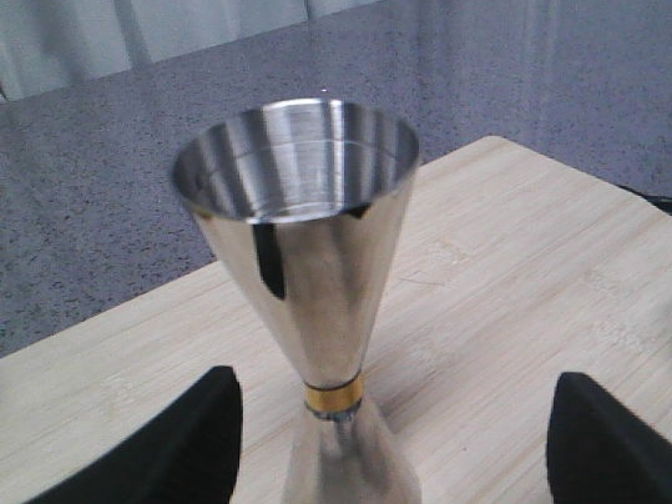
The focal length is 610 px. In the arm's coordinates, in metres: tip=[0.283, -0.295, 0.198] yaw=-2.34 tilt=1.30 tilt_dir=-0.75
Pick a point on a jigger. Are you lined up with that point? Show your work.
Jigger: pixel (294, 187)
Where the gripper would land, going straight down: below the picture
Error right in the picture ≈ -0.021 m
Error up in the picture ≈ 0.037 m
Picture right, in the arm's axes = (cos(yaw), sin(yaw)) = (cos(-2.34), sin(-2.34)) = (-0.696, -0.718)
Picture up, in the arm's axes = (-sin(yaw), cos(yaw)) = (0.718, -0.696)
Move = error right · picture right + error up · picture up = -0.021 · (-0.696, -0.718) + 0.037 · (0.718, -0.696) = (0.041, -0.011) m
Target = tip + move = (0.283, -0.295) + (0.041, -0.011) = (0.324, -0.306) m
Distance to move = √(0.041² + (-0.011)²) = 0.042 m
Lined up (within 0.02 m)? 0.042 ≥ 0.02, so no
